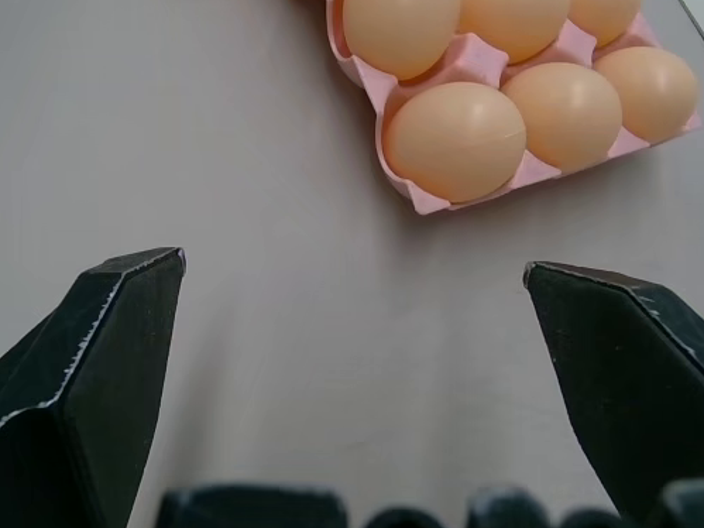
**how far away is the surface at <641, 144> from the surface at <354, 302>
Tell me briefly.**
approx 12.1 cm

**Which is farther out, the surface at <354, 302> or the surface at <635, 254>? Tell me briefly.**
The surface at <635, 254>.

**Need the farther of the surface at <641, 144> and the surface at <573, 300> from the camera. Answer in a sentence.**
The surface at <641, 144> lies farther out.

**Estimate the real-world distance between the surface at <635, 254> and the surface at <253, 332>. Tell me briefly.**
14.4 cm

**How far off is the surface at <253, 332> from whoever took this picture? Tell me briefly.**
Looks like 16.2 cm.

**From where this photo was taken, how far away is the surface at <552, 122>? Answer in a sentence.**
Its depth is about 18.3 cm.

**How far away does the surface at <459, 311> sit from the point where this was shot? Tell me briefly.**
Close to 18.4 cm.

